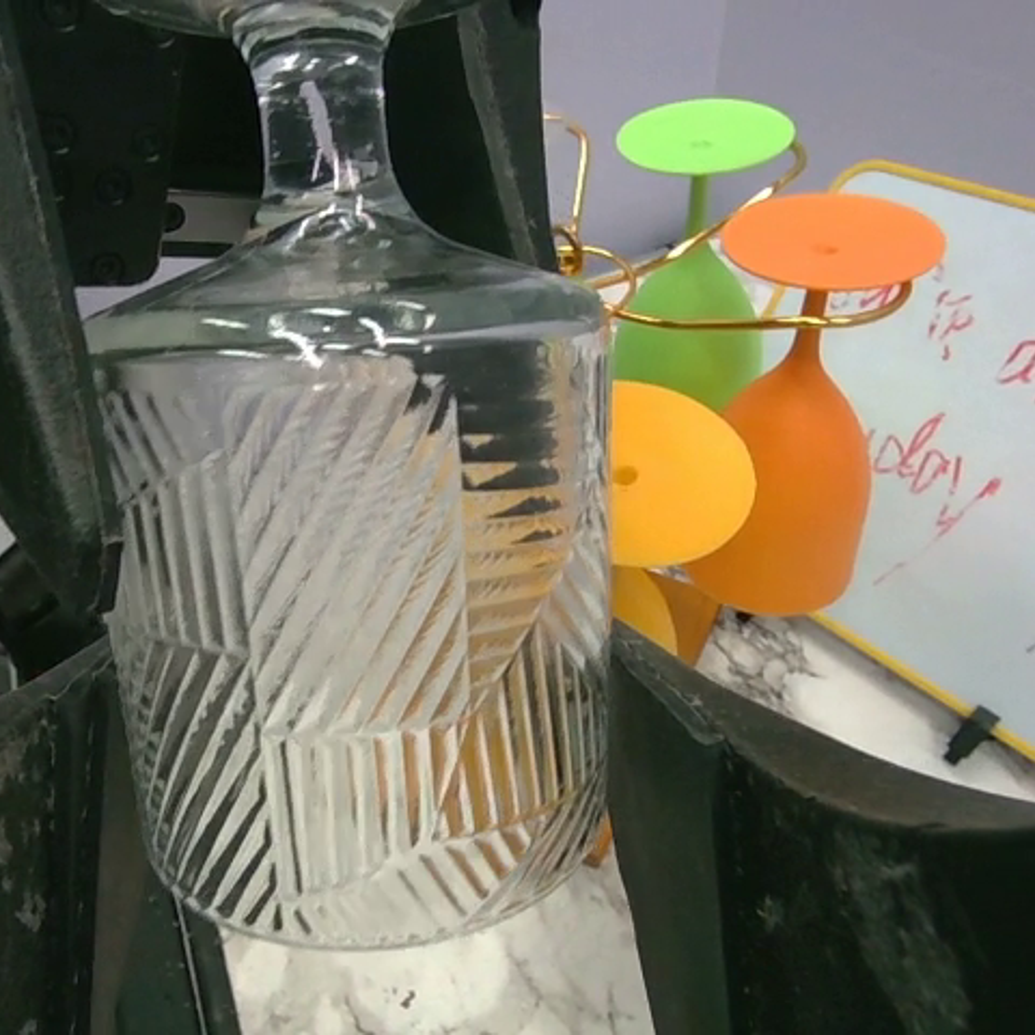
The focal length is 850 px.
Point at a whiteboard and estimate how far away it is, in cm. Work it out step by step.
Pixel: (969, 387)
Edge pixels: (958, 184), (958, 708)
Apparent size = 708 - 184 = 524 px
Physical size ≈ 31.8 cm
Depth = focal length × physical size / apparent size = 850 × 31.8 / 524 = 51.6 cm
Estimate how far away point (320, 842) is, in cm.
9.4
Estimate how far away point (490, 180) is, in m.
0.124
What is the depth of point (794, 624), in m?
0.592
